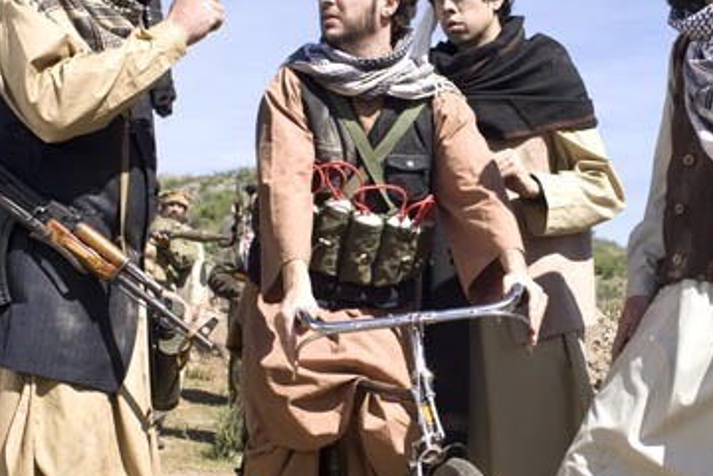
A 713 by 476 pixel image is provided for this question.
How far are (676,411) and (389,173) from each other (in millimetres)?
1086

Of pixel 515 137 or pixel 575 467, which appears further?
pixel 515 137

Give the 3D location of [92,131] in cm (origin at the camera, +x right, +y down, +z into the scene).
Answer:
(-67, -27, 382)

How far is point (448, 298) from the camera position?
4.48m

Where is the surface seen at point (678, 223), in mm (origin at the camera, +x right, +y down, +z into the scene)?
(862, -40, 3923)

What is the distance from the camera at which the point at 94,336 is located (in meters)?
3.86

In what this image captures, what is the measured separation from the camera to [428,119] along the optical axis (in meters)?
4.29

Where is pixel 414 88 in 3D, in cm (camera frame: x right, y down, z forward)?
(17, -43, 425)

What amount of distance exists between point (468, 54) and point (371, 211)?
28.5 inches

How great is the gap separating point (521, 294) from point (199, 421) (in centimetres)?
878

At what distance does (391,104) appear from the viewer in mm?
4284

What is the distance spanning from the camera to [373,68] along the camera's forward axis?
4.19 metres

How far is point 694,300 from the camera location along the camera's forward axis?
12.4 ft

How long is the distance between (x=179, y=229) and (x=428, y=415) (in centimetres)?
934

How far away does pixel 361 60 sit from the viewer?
13.7 feet

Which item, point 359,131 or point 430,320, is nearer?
point 430,320

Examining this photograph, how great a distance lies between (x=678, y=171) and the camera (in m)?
3.97

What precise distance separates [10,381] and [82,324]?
0.74 feet

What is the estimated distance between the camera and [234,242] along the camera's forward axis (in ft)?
42.1

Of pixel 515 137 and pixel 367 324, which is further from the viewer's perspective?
pixel 515 137

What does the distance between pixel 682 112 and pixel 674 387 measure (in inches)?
30.8
